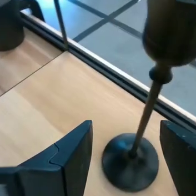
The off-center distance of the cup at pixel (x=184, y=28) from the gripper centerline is 0.5 in to the right.
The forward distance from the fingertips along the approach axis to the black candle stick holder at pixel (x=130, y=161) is 3.1 in.
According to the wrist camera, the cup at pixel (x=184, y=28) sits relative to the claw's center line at 2.2 in up.
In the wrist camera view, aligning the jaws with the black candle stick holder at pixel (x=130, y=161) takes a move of 0.4 in to the right and 3.4 in down.
